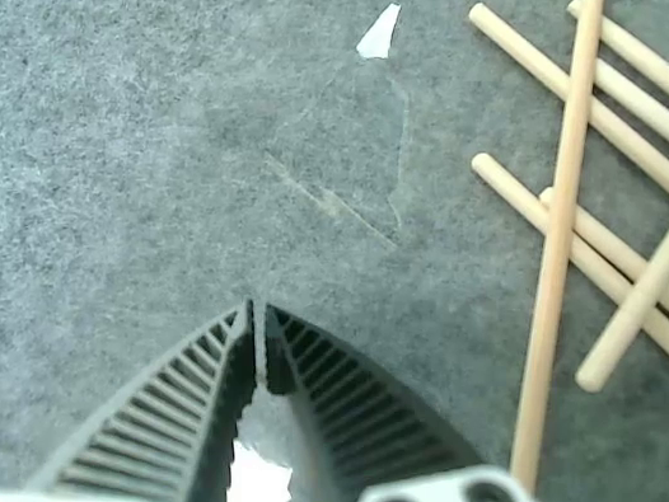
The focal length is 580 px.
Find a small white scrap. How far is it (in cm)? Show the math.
Location: (380, 32)
Edge pixels: (370, 57), (383, 10)
Apparent span = √((383 - 370)² + (57 - 10)²) = 49 px
Actual span ≈ 1.3 cm
Distance = focal length × actual span / apparent span = 580 × 1.3 / 49 = 15.4 cm
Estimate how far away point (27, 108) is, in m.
0.160
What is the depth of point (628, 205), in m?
0.138
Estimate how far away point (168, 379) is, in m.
0.103
